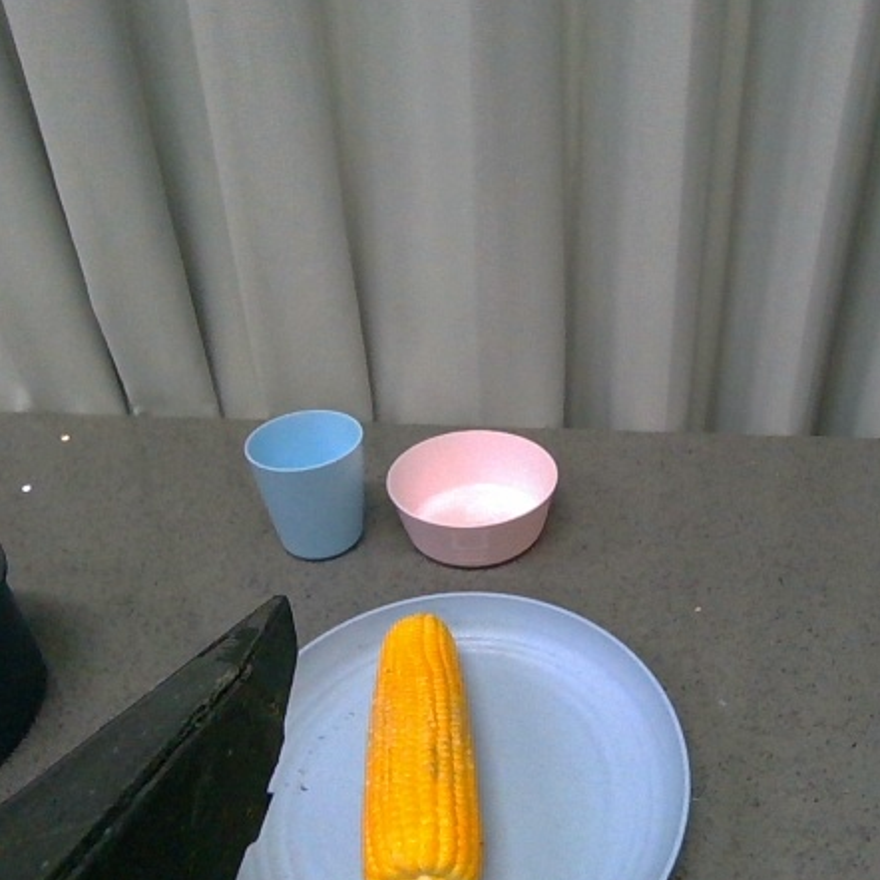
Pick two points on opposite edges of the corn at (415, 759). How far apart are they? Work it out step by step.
Actual size ≈ 4.8 cm
Edge pixels: (367, 759), (472, 759)
Size in the image = 472 - 367 = 105 px
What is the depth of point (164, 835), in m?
0.071
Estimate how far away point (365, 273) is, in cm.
66.5
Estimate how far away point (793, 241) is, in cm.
62.3
